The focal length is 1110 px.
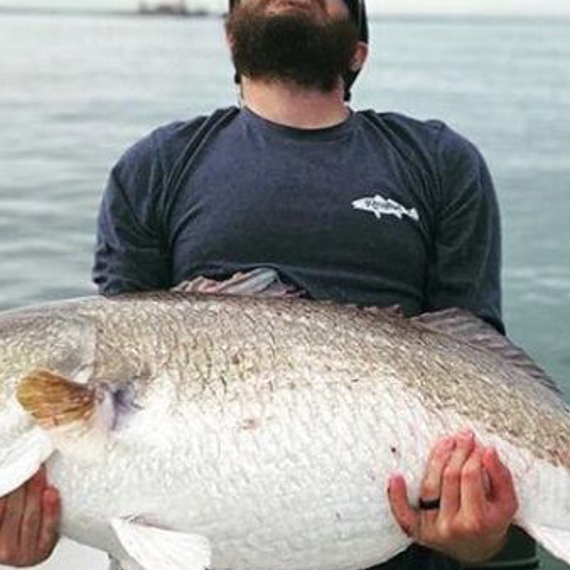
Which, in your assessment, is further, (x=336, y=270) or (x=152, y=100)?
(x=152, y=100)

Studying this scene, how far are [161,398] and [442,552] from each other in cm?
73

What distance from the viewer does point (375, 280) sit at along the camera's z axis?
2.85 m

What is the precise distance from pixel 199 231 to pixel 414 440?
80 centimetres

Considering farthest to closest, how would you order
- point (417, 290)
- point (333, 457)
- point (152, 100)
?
point (152, 100)
point (417, 290)
point (333, 457)

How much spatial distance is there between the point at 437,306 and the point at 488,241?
218mm

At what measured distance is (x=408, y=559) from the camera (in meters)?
2.64

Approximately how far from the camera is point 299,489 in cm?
242

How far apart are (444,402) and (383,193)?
24.2 inches

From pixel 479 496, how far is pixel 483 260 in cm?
77

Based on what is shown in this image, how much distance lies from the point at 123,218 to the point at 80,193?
19218 mm

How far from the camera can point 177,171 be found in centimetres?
295

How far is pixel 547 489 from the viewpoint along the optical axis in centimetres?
262

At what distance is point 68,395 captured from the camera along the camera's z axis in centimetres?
244

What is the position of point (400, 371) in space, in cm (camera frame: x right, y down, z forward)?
(26, 20, 253)

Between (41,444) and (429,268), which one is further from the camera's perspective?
(429,268)

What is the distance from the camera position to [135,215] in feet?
9.69

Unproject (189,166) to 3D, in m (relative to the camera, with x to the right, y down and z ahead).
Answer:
(-0.25, -0.31, 2.95)

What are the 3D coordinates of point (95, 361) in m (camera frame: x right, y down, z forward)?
(-0.43, 0.18, 2.55)

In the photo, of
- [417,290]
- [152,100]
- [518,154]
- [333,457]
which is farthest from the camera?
[152,100]

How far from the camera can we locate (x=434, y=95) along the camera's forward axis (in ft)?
133

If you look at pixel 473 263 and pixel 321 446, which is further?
pixel 473 263

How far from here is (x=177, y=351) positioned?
253 cm
